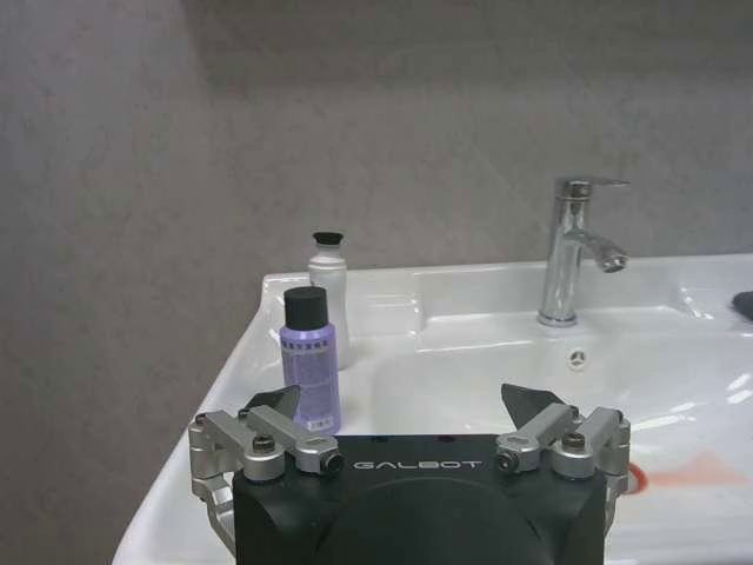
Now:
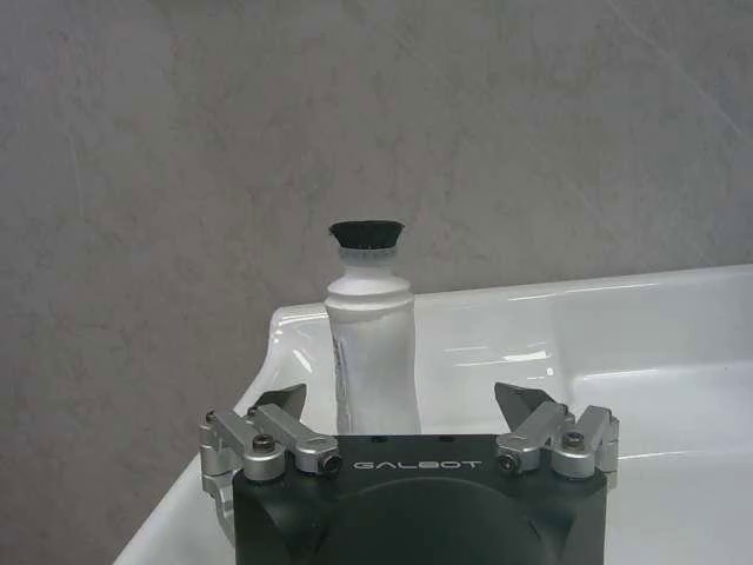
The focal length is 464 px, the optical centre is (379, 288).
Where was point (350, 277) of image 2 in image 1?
[320, 255]
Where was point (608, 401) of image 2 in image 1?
[443, 327]
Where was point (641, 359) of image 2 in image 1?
[464, 308]
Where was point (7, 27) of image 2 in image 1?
[109, 99]
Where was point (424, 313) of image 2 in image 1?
[350, 280]
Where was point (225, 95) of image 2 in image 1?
[242, 150]
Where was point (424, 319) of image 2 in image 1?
[350, 283]
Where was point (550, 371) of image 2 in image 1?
[416, 310]
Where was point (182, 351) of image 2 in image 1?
[201, 299]
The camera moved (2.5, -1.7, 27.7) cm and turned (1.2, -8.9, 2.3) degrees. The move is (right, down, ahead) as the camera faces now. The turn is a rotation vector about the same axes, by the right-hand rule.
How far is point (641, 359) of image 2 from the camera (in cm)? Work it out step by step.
In image 1: (464, 308)
Lens distortion: small
Corrected for the turn = (464, 308) rotated by (-1.2, 8.9, -2.3) degrees = (542, 314)
Shift in x = 542 − 641 = -99 px
Pixels from centre = 542 − 379 = 163 px
Depth = (focal length × move right − pixels from centre × move ahead) ÷ shift = (464 × 2.5 − 163 × 27.7) ÷ (-99) = (1160 − 4515.1) ÷ (-99) = -3355.1 ÷ (-99) = 33.9 cm
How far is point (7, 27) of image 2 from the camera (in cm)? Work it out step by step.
In image 1: (109, 99)
Lens distortion: small
Corrected for the turn = (109, 99) rotated by (-1.2, 8.9, -2.3) degrees = (193, 132)
Shift in x = 193 − 7 = 186 px
Pixels from centre = 193 − 379 = -186 px
Depth = (focal length × move right − pixels from centre × move ahead) ÷ shift = (464 × 2.5 − (-186) × 27.7) ÷ 186 = (1160 − (-5152.2)) ÷ 186 = 6312.2 ÷ 186 = 33.9 cm
